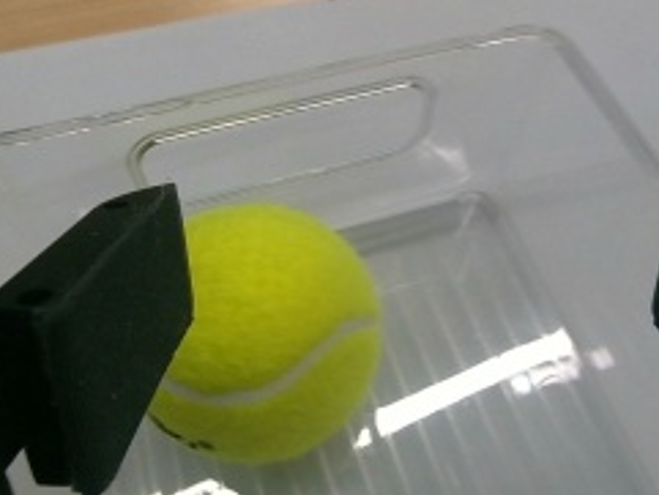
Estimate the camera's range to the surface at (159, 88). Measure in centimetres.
It's roughly 25.6 centimetres from the lens.

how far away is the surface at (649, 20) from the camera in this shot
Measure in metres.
Around 0.278 metres.

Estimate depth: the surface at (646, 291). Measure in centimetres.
It's about 20.1 centimetres away.

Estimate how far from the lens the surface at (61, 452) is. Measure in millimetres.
Roughly 74 millimetres.

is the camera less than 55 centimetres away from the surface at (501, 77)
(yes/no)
yes

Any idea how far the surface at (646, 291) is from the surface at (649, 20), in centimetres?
15.3 centimetres

